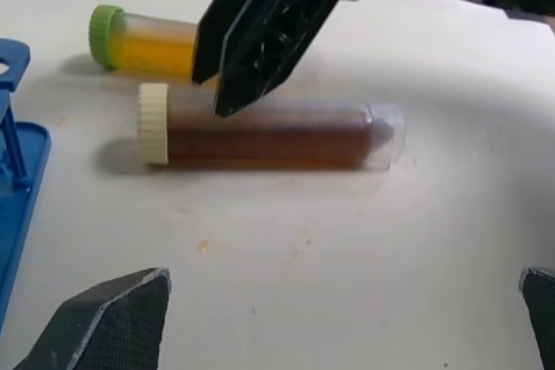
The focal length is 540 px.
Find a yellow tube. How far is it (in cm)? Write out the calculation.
Position in the image: (148, 44)
Edges: (133, 77), (148, 16)
Apparent span = √((148 − 133)² + (77 − 16)²) = 63 px
True span ≈ 3.5 cm
Distance from the camera = focal length × true span / apparent span = 540 × 3.5 / 63 = 30.0 cm
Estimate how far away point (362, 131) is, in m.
0.243
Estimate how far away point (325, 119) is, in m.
0.241
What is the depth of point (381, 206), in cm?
23.0
